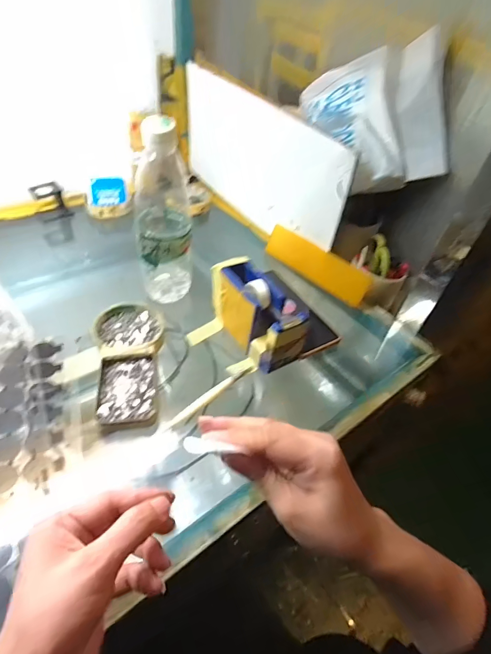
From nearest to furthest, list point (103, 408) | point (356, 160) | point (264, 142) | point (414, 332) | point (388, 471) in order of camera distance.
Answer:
point (103, 408) < point (356, 160) < point (414, 332) < point (264, 142) < point (388, 471)

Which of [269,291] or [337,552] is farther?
[269,291]

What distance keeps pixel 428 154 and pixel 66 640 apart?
0.608m

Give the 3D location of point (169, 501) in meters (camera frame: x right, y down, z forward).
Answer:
(-0.052, 0.119, 0.250)

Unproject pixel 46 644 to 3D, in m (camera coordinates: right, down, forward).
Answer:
(-0.097, 0.155, 0.180)

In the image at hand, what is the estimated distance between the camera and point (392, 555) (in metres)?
0.251

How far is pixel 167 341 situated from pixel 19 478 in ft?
1.142

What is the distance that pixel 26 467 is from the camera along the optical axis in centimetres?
33.3

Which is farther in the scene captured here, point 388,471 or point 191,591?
point 388,471

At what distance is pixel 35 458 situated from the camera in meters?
0.340

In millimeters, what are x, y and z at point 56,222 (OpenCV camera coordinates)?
(-346, -191, 673)

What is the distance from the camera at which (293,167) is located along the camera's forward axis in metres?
0.562

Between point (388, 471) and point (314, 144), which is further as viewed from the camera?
point (388, 471)

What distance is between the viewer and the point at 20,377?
40.3 cm

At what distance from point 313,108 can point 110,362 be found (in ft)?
1.621

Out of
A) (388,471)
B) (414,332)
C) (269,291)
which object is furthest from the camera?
(388,471)

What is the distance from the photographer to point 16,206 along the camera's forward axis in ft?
2.066

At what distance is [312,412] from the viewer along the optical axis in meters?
0.812

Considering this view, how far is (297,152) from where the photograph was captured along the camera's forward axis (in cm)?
54.5

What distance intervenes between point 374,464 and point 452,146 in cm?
96.3

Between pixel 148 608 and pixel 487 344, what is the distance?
954mm

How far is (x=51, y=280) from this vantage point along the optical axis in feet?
2.620

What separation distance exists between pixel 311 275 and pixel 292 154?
0.185 m
